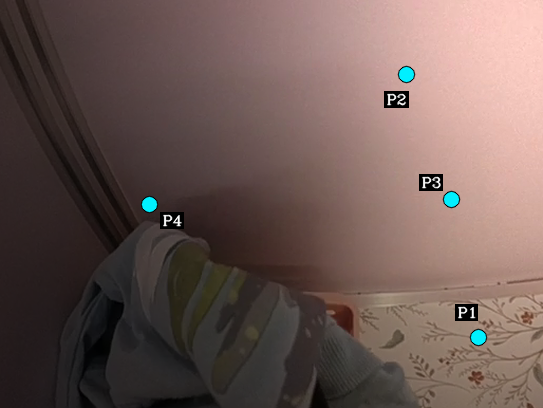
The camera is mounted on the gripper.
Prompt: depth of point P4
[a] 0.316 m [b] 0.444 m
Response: [a] 0.316 m

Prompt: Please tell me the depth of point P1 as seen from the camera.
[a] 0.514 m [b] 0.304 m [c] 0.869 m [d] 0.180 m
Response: [b] 0.304 m

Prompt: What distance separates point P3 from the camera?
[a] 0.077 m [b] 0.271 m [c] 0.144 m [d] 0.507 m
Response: [b] 0.271 m

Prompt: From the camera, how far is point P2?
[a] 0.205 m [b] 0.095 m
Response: [a] 0.205 m

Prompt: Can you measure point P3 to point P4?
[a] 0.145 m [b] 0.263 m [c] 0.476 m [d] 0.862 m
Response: [b] 0.263 m

